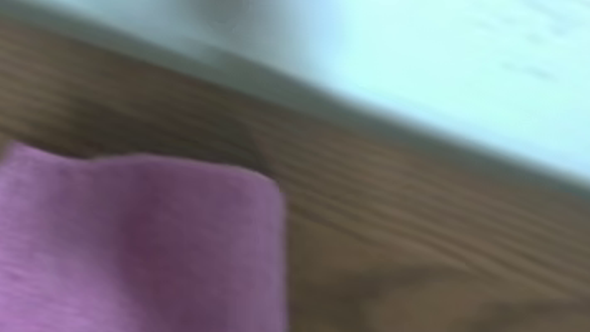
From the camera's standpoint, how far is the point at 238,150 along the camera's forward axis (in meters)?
0.291

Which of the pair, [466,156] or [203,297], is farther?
[466,156]

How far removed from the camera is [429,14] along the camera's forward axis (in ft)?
0.904

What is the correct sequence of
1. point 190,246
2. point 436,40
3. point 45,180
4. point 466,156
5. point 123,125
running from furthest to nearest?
point 466,156, point 436,40, point 123,125, point 190,246, point 45,180

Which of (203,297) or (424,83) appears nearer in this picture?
(203,297)

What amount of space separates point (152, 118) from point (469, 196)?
0.643 feet

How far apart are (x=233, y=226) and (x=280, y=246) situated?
0.094ft

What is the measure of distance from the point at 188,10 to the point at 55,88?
0.271 ft

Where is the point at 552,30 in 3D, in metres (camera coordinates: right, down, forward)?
(0.126, -0.066, 0.274)

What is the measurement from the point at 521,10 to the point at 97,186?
20.9cm

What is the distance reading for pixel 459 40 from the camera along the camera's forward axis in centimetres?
29.1

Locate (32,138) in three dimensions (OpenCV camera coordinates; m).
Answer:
(-0.127, -0.013, 0.253)

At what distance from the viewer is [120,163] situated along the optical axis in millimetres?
207

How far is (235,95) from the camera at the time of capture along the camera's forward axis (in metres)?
0.299

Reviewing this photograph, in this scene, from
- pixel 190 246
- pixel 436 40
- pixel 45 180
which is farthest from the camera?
pixel 436 40

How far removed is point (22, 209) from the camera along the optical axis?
0.635 feet

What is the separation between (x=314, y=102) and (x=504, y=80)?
109 millimetres

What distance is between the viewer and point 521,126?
35.8cm

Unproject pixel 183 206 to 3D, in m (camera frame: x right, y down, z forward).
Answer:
(-0.046, 0.017, 0.221)

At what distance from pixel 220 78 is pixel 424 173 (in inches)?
5.28

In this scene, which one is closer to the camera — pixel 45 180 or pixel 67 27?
pixel 45 180

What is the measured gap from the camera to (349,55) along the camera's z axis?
0.318 m

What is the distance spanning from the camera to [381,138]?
0.331 metres
